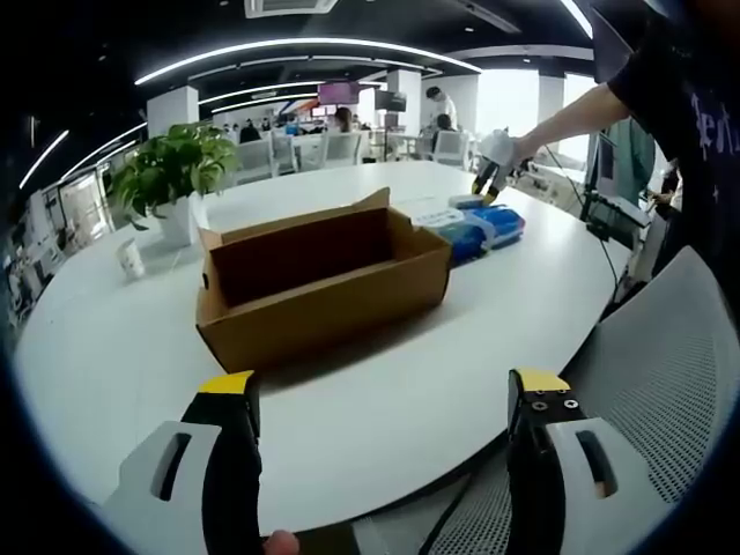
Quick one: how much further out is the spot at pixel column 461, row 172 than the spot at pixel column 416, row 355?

The spot at pixel column 461, row 172 is 813 mm farther back.

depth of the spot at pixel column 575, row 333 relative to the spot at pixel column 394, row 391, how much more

Depth difference is 40 mm.

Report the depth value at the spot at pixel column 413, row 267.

265 mm, roughly.

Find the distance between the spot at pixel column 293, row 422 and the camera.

187 mm or so.

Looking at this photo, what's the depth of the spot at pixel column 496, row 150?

I'd say 428 mm.

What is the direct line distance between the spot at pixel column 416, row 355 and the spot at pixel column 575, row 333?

That's roughly 243 mm.

